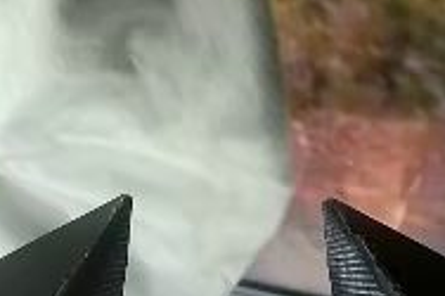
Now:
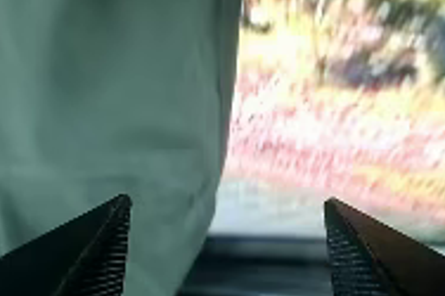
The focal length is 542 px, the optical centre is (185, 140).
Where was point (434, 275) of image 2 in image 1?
on the gripper
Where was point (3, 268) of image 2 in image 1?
on the gripper
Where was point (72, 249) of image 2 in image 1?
on the gripper
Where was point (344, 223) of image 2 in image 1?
on the gripper
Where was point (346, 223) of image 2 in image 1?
on the gripper
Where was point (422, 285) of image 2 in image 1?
on the gripper
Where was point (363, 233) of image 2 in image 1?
on the gripper
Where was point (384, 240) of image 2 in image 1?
on the gripper
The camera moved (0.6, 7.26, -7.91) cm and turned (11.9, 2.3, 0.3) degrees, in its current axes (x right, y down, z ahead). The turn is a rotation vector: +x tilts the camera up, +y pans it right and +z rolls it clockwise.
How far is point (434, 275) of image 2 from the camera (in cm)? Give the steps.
Match in image 1: it moves with the camera, so can't triangulate
Depth by eye ≈ 11.8 cm
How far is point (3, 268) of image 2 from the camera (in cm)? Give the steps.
Match in image 1: it moves with the camera, so can't triangulate
Depth by eye ≈ 11.8 cm
